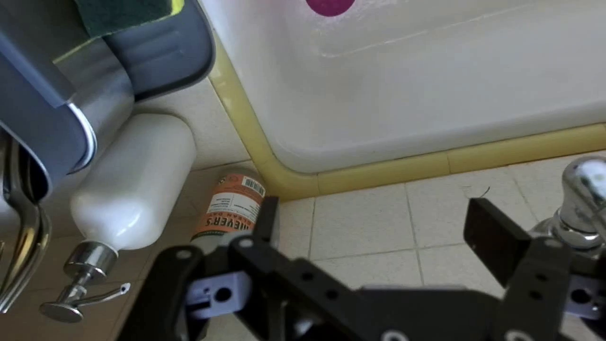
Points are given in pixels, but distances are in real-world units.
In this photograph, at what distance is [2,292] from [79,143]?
99 mm

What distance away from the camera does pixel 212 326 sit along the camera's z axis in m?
0.340

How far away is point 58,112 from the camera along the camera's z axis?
8.53 inches

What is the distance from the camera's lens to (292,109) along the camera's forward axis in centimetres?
42.8

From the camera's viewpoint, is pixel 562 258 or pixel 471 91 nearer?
pixel 562 258

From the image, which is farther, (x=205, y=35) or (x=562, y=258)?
(x=205, y=35)

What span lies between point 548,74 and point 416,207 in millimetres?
209

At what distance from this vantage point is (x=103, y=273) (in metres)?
0.260

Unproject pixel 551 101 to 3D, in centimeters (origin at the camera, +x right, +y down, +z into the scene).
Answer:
(25.9, -7.4, 36.6)

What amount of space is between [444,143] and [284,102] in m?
0.191

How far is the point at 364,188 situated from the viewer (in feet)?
1.366

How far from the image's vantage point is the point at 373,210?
387 millimetres

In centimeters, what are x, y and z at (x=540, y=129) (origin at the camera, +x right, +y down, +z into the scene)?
(25.0, -4.6, 36.9)

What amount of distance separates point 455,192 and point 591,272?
271 mm

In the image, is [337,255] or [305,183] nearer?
[337,255]

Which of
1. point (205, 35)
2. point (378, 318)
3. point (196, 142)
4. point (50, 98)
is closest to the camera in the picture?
point (378, 318)

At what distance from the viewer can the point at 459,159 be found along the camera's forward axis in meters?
0.388

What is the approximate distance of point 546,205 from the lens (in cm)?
32.8

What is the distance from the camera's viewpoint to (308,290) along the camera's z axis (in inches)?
3.36

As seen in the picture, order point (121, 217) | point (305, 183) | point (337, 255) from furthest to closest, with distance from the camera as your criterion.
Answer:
point (305, 183), point (337, 255), point (121, 217)

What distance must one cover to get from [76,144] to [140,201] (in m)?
0.071

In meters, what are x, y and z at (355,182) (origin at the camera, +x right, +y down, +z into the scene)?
(0.060, 0.012, 0.419)

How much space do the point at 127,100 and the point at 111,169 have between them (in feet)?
0.201
